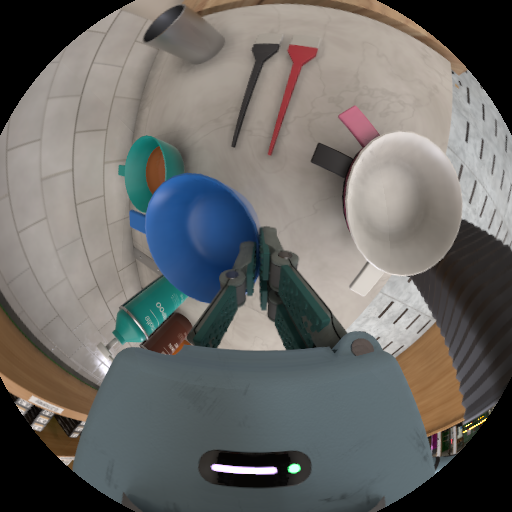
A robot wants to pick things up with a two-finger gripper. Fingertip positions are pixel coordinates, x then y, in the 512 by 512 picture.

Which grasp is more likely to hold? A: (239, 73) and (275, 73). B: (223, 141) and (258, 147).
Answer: A

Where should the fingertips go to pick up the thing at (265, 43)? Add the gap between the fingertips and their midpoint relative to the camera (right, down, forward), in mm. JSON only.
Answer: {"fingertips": [[239, 70], [276, 72]], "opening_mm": 59, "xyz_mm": [2, -260, 136]}

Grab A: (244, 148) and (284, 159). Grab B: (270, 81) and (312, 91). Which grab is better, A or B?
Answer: B

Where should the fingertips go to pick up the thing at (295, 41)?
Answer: [[278, 83], [303, 87]]

